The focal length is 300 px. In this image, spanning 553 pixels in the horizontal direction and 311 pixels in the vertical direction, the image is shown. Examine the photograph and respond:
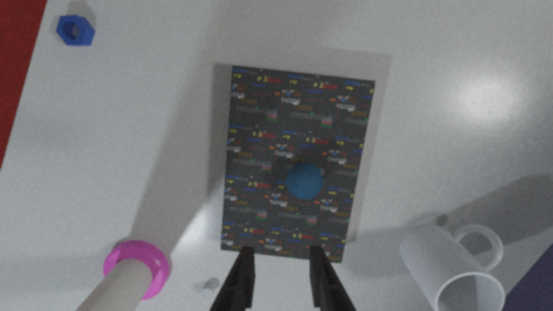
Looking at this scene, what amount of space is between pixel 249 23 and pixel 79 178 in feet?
1.007

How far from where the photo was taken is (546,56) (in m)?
0.352

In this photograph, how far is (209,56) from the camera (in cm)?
36.6

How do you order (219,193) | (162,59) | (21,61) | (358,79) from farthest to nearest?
(21,61) > (219,193) > (162,59) > (358,79)

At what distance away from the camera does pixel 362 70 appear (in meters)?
0.364

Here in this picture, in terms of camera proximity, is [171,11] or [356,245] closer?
[171,11]

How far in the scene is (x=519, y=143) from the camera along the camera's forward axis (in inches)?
14.95

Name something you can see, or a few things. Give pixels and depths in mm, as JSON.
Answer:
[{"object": "book", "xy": [285, 137], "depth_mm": 358}, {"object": "mug", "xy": [449, 263], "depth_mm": 334}, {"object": "nut", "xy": [67, 34], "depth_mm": 356}, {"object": "ball", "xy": [304, 180], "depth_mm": 327}]

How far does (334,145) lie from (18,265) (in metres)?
0.500

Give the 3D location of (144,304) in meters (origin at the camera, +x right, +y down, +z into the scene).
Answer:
(-0.203, 0.229, 0.465)

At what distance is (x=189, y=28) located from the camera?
0.358 meters

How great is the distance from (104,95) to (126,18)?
0.322 ft

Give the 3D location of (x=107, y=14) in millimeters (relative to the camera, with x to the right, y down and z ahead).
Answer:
(-200, -167, 357)

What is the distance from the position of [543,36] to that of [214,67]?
38.3cm

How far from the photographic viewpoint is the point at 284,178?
0.371 m

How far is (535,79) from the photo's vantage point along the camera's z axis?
35.9cm

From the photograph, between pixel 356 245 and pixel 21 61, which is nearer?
pixel 356 245

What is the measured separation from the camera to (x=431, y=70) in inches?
14.20
